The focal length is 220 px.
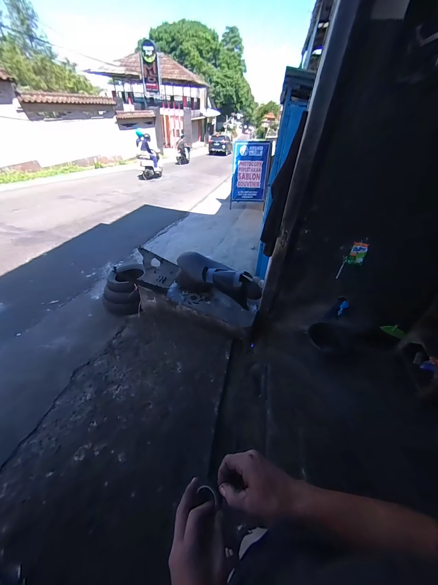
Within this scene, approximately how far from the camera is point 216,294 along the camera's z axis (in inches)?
73.54

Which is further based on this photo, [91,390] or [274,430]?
[91,390]

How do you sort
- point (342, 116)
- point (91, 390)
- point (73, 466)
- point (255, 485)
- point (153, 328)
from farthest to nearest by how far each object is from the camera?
point (153, 328) > point (91, 390) > point (73, 466) > point (342, 116) > point (255, 485)

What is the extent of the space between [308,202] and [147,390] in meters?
1.624

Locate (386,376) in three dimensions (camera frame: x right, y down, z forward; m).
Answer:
(1.176, 0.591, 1.536)

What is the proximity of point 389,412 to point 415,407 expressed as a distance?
14.96 inches

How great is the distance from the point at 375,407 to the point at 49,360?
2290 mm

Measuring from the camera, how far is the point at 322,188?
1.202m

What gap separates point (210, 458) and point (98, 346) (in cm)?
134.1

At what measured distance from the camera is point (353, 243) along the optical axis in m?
1.363

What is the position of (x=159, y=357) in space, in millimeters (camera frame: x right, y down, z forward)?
(-476, 519, 1741)

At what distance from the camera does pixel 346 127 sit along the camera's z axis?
3.399ft

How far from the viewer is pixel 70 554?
908 mm

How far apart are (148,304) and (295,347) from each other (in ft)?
4.517

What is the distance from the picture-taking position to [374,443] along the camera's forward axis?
1117 millimetres

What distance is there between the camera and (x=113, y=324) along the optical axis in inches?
85.38

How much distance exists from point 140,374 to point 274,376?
0.985 metres

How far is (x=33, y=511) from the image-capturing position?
104.4cm

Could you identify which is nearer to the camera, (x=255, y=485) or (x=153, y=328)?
(x=255, y=485)

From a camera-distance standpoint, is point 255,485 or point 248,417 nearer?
point 255,485

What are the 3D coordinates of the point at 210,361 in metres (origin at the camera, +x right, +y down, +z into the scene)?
(-0.064, 0.530, 1.674)

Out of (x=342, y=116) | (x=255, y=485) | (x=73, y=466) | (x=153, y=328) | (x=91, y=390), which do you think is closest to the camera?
(x=255, y=485)

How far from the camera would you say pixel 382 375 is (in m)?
1.564
